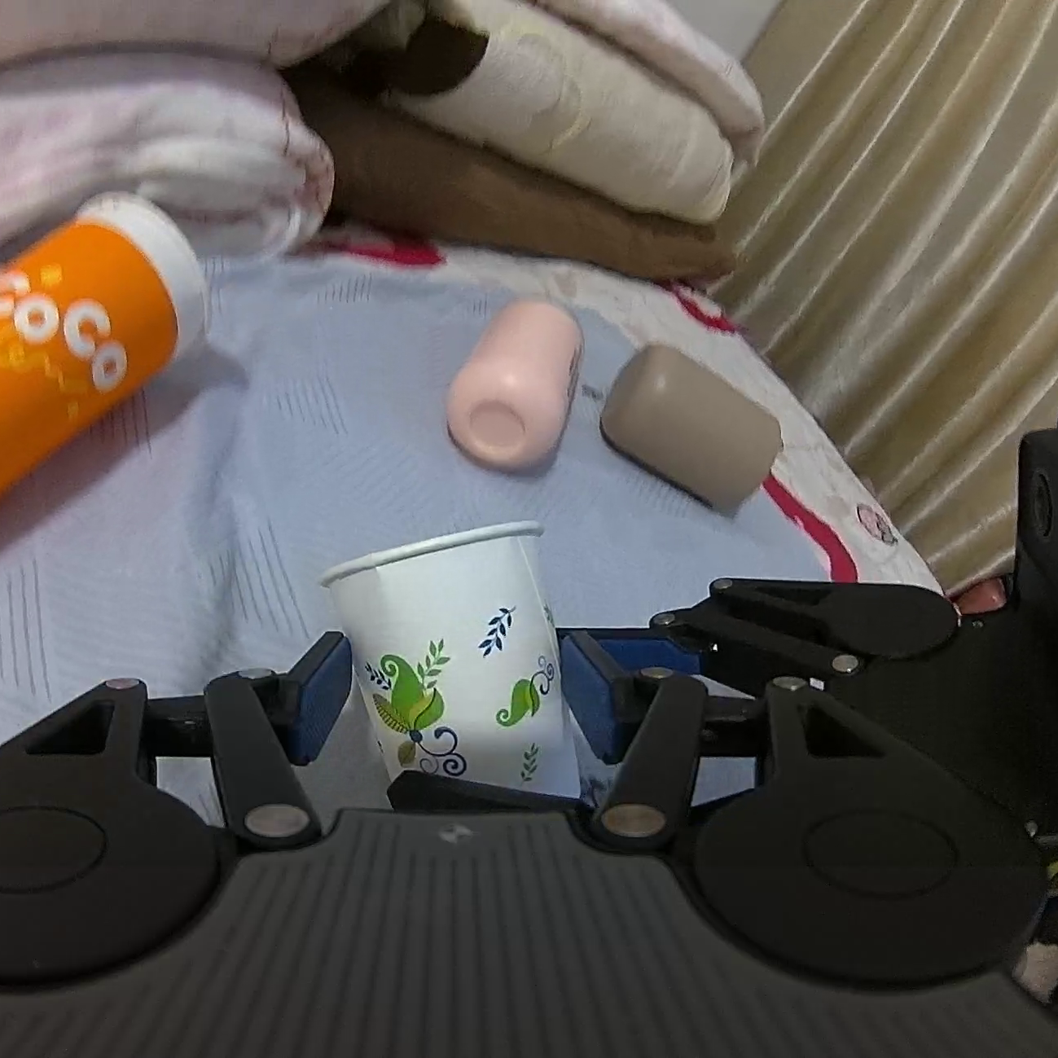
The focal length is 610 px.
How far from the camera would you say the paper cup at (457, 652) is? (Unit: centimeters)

13.7 cm

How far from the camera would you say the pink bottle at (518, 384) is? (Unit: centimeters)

28.3 cm

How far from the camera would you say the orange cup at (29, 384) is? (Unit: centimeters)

15.8 cm

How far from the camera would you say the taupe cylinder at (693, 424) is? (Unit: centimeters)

34.9 cm

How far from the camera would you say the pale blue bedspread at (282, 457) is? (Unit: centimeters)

25.7 cm

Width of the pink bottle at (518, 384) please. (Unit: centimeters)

6.0 cm

